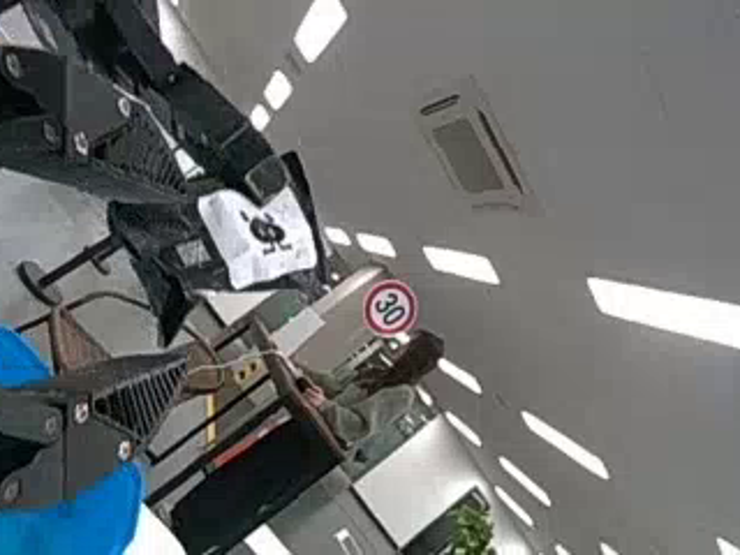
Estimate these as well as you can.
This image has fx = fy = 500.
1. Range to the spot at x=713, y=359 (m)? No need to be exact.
Approximately 2.69 meters
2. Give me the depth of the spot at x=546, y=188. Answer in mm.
Approximately 2906 millimeters
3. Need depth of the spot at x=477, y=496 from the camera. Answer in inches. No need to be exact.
Approximately 315 inches
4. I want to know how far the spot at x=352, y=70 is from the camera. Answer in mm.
Approximately 3954 millimeters
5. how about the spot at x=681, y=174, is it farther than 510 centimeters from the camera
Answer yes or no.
No
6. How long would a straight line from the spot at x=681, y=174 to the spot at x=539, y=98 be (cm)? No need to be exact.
Approximately 76 centimeters
